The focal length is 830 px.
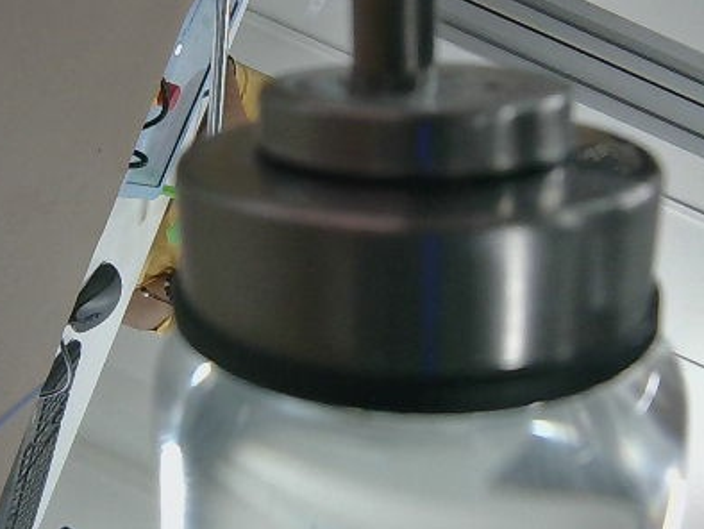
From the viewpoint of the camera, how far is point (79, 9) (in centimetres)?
40.5

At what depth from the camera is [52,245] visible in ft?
1.74

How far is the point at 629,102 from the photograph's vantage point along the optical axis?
55.5 centimetres

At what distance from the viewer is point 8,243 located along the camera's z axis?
1.501 feet

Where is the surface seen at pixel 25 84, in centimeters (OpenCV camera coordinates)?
(-15.6, -8.6, 38.6)

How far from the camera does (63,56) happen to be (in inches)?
16.31

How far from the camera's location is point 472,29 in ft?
1.81

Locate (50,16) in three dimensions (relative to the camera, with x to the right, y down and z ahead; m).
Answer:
(-0.142, -0.117, 0.378)

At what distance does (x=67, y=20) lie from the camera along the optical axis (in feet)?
1.30

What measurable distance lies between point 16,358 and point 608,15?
46.3 cm

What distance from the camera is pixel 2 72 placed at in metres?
0.36

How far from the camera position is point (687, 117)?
0.56 metres

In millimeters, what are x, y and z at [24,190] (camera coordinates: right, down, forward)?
(-179, -40, 442)
